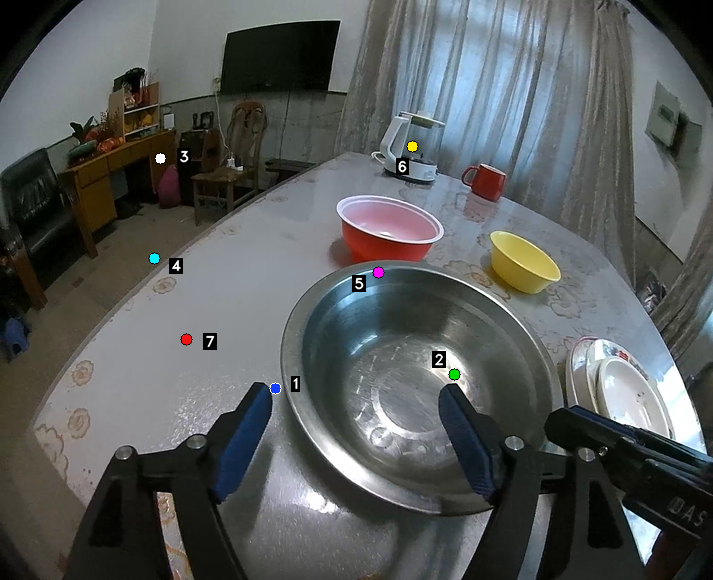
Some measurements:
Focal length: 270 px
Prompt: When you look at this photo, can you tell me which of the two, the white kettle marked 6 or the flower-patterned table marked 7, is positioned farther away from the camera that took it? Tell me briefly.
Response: My answer is the white kettle.

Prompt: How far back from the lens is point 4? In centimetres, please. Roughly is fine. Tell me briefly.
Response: That's 146 cm.

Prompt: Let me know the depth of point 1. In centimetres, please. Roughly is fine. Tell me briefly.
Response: It's 17 cm away.

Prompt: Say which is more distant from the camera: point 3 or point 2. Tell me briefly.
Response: The farther one is point 3.

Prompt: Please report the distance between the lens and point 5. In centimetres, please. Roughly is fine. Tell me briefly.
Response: Maybe 19 cm.

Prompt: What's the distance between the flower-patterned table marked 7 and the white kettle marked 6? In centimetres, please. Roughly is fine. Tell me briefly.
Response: Roughly 61 cm in a straight line.

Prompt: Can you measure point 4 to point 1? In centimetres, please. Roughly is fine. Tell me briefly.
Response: Roughly 187 cm in a straight line.

